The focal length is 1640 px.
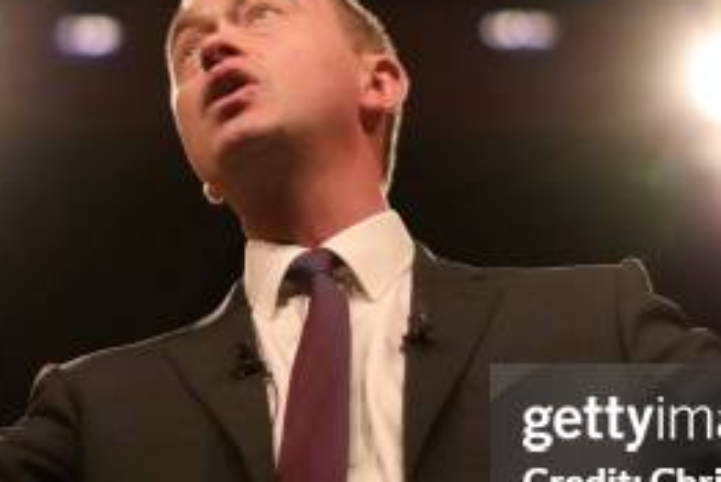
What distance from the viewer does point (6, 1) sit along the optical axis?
330cm

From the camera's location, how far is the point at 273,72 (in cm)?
222

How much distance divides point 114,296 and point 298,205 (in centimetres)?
124

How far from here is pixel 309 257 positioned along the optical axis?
6.57ft

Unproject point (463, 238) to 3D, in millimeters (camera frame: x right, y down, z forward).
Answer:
(214, -6, 3406)

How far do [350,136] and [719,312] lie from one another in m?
1.42

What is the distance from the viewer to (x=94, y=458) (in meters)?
1.89

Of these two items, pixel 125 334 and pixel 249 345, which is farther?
pixel 125 334

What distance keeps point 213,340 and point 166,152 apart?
1.46 meters

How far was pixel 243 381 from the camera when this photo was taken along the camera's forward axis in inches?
74.2

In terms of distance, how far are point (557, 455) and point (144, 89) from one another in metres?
1.79

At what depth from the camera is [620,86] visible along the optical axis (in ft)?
11.1

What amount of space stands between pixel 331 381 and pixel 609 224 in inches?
68.5

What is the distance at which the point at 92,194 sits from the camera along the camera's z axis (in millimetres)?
3420

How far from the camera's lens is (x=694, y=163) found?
11.2 ft

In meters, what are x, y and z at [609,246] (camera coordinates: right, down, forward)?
(0.52, 0.01, 3.43)

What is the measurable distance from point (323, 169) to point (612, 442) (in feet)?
1.95

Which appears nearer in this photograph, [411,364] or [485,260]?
[411,364]

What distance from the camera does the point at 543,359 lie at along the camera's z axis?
1.87 meters

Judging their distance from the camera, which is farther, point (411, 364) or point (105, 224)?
point (105, 224)

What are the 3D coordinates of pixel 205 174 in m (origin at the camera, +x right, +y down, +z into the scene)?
(-0.21, -0.09, 2.23)
